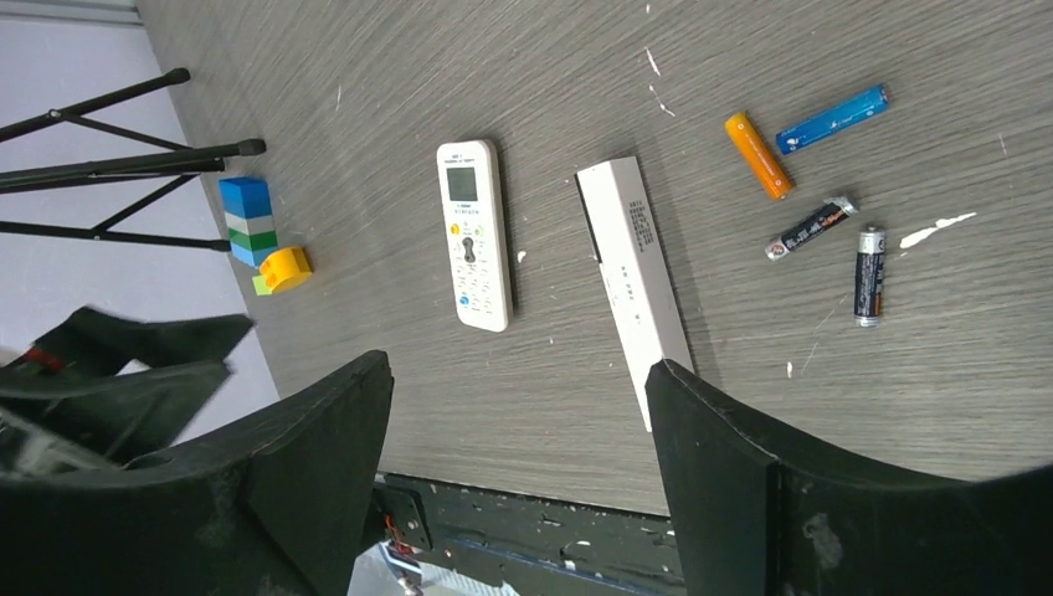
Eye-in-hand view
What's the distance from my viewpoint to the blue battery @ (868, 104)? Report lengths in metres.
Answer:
0.210 metres.
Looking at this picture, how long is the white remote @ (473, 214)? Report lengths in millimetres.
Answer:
130 millimetres.
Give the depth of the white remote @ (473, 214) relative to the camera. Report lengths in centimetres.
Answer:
36.3 centimetres.
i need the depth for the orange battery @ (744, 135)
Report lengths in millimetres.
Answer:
244 millimetres.
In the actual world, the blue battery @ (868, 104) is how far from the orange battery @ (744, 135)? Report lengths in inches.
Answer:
1.9 inches.
